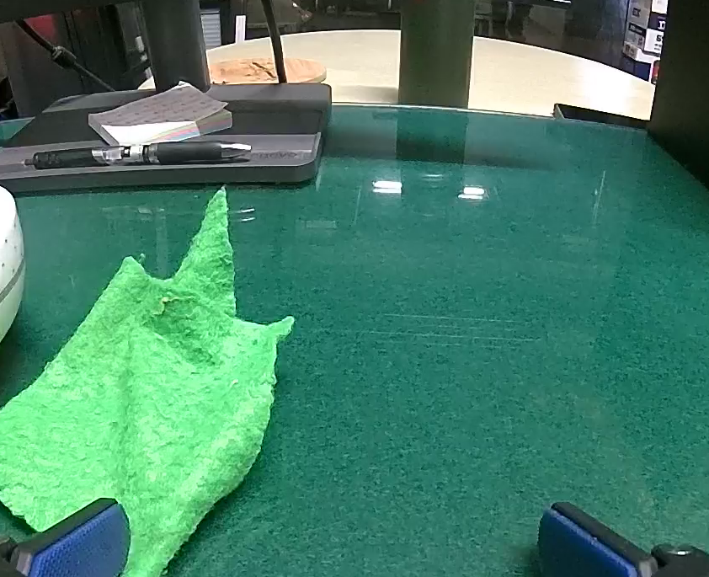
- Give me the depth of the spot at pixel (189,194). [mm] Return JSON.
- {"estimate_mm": 319}
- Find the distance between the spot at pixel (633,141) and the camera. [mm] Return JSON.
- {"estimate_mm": 432}
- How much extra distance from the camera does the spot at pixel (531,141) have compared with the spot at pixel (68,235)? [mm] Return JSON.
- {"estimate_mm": 123}
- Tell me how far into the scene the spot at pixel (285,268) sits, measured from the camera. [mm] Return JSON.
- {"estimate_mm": 257}
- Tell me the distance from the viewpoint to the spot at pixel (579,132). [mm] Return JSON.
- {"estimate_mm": 434}
